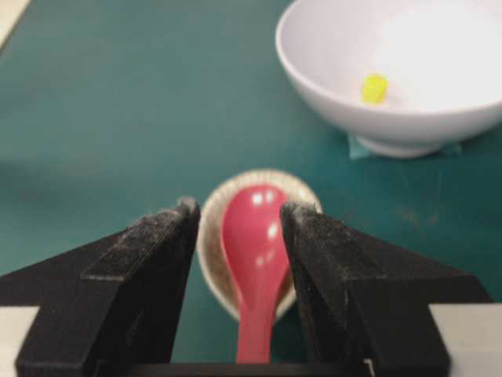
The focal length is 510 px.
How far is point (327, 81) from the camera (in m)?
0.326
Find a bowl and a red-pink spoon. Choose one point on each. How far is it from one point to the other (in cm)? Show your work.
Bowl: pixel (436, 51), depth ≈ 34.5 cm
Red-pink spoon: pixel (253, 247), depth ≈ 24.5 cm
Difference across the image ≈ 17.5 cm
Depth difference = 34.5 - 24.5 = 10.0 cm
Straight-line distance = √(difference across the image² + depth difference²) = √(17.5² + 10.0²) = 20.2 cm
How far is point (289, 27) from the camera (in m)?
0.305
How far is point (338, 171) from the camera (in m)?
0.311
